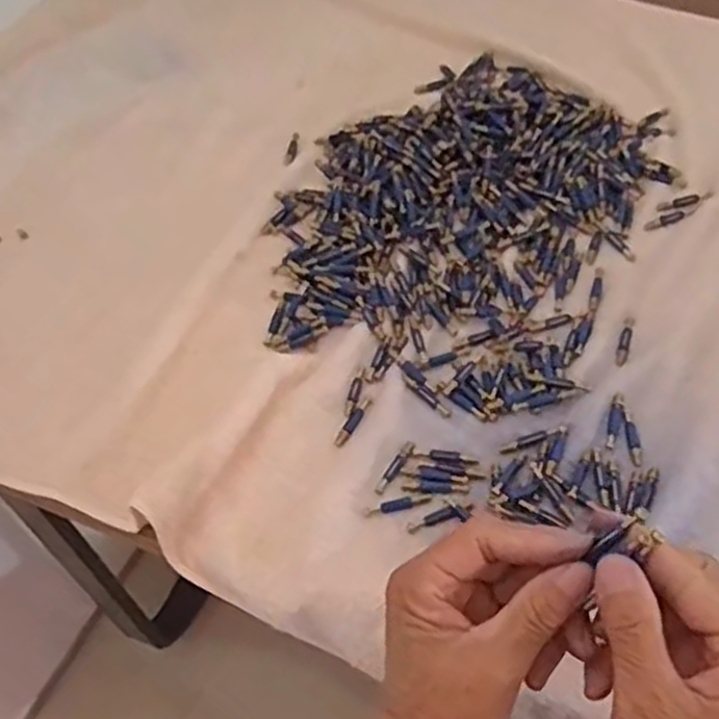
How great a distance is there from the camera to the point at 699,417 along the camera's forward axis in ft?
1.552

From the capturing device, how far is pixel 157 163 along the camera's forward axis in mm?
683

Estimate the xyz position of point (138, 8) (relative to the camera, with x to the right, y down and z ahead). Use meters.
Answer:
(-0.221, -0.349, 0.873)

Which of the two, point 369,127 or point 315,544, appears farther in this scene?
point 369,127

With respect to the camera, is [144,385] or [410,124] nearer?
[144,385]

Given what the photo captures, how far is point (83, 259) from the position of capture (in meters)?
0.624

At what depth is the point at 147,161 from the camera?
2.252ft

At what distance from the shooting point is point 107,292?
1.955 ft

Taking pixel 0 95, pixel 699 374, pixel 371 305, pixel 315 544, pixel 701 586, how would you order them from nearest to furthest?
pixel 701 586
pixel 315 544
pixel 699 374
pixel 371 305
pixel 0 95

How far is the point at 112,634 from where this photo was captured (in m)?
1.200

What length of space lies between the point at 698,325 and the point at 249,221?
0.335 m

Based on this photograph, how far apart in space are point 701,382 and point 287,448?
261 mm

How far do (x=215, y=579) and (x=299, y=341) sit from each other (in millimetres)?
175

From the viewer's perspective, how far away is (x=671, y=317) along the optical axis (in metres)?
0.530

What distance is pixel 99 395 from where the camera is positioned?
20.71 inches

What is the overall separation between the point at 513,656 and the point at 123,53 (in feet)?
2.326

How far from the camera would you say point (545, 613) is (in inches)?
11.42

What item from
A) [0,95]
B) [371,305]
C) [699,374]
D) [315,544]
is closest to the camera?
[315,544]

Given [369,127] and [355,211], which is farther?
[369,127]

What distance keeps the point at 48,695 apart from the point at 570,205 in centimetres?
104.4

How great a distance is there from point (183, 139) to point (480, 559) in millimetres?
513

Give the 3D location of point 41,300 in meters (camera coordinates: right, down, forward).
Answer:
(-0.235, -0.041, 0.612)

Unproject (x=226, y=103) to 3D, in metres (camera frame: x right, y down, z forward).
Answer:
(-0.113, -0.216, 0.727)
